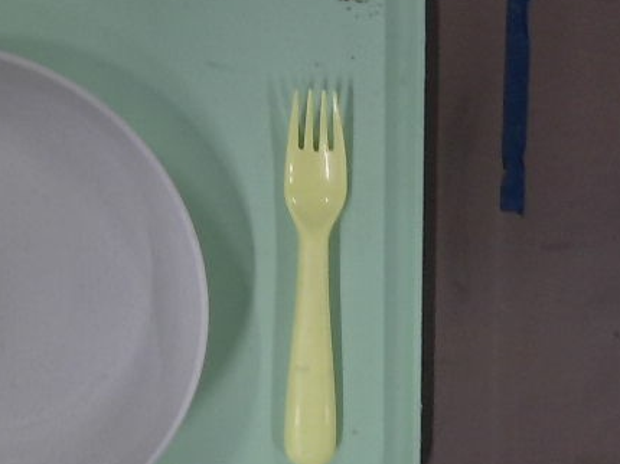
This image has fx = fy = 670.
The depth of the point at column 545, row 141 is 10.7 inches.
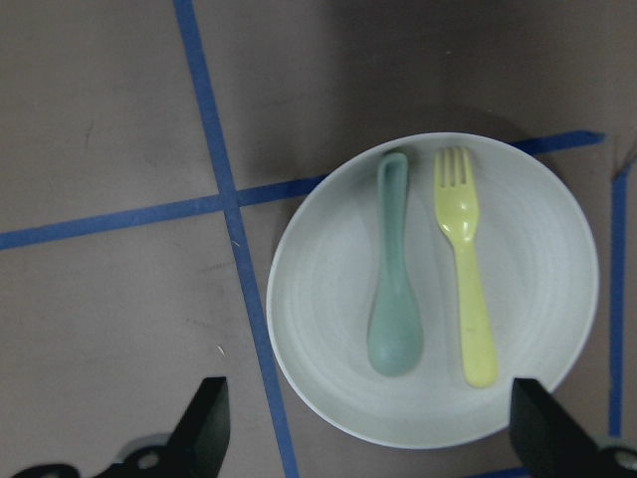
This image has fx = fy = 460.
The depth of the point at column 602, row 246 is 10.6 inches.
